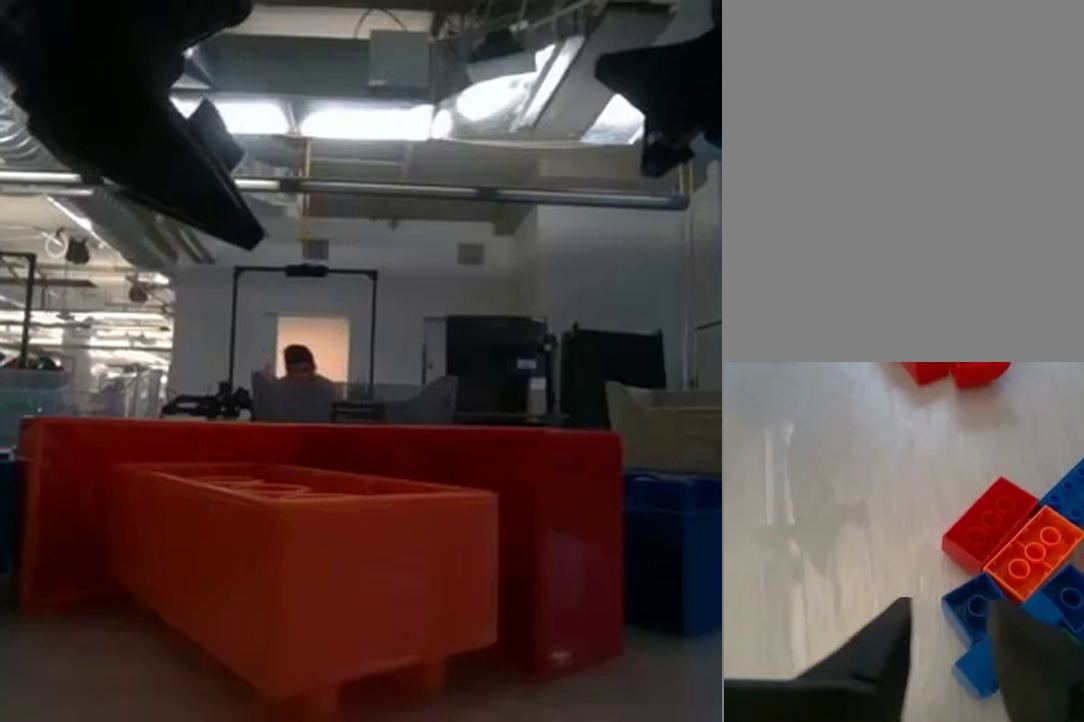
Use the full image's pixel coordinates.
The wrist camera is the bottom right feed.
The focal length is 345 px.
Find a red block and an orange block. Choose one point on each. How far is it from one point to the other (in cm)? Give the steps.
Red block: at (990, 521), depth: about 22.8 cm
Orange block: at (1034, 553), depth: about 21.5 cm
Difference in the image plane: about 3.2 cm
Depth difference = 22.8 - 21.5 = 1.3 cm
Straight-line distance = sqrt(difference in the image plane^2 + depth difference^2) = sqrt(3.2^2 + 1.3^2) = 3.5 cm
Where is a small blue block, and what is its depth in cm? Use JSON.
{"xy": [976, 609], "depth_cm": 20.1}
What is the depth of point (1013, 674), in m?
0.083
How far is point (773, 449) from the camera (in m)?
0.287
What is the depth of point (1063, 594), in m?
0.203
